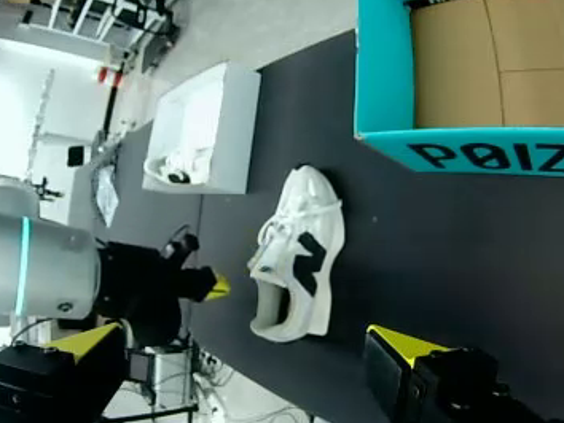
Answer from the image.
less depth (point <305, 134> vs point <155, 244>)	point <305, 134>
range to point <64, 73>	4.1 meters
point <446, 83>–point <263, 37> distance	2.0 meters
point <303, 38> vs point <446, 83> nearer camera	point <446, 83>
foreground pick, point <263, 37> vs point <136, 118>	point <263, 37>
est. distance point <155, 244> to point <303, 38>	1.5 meters
